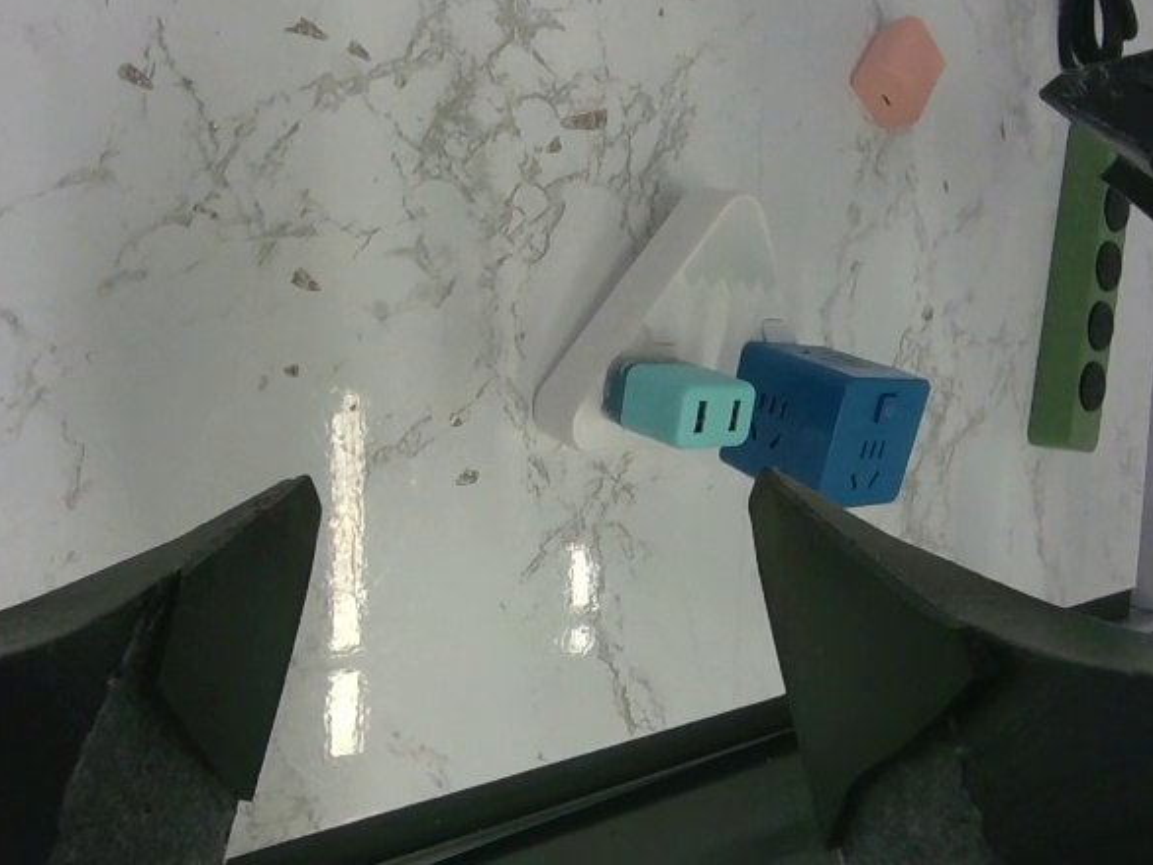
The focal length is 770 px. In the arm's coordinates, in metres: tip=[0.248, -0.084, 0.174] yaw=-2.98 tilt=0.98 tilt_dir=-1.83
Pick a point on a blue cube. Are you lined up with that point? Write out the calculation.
Blue cube: pixel (822, 421)
Where the gripper would land, going straight down: (311, 439)
Gap right in the image ~ 0.186 m
Gap up in the image ~ 0.005 m
Image right, in the arm's axes = (cos(yaw), sin(yaw)) = (cos(-2.98), sin(-2.98)) = (-0.987, -0.161)
Image up, in the arm's axes = (-sin(yaw), cos(yaw)) = (0.161, -0.987)
Move = gap right * image right + gap up * image up = 0.186 * (-0.987, -0.161) + 0.005 * (0.161, -0.987) = (-0.183, -0.035) m
Goal = tip + move = (0.248, -0.084) + (-0.183, -0.035) = (0.065, -0.119) m
Length of the move = sqrt((-0.183)**2 + (-0.035)**2) = 0.186 m
Lined up (within 0.02 m)? 0.186 >= 0.02, so no
